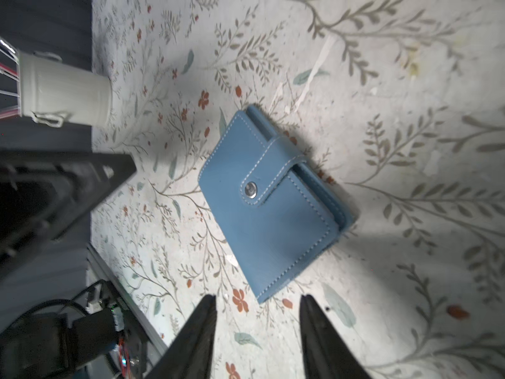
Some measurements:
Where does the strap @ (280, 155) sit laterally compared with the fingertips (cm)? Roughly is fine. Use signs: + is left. -1
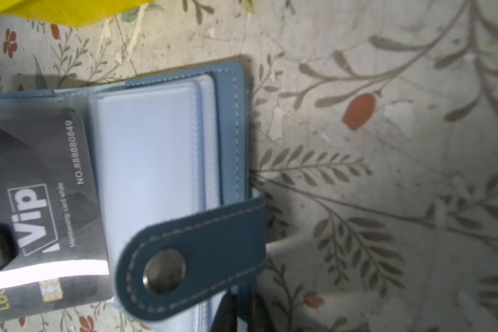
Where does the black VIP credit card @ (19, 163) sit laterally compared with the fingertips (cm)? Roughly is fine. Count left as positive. 9
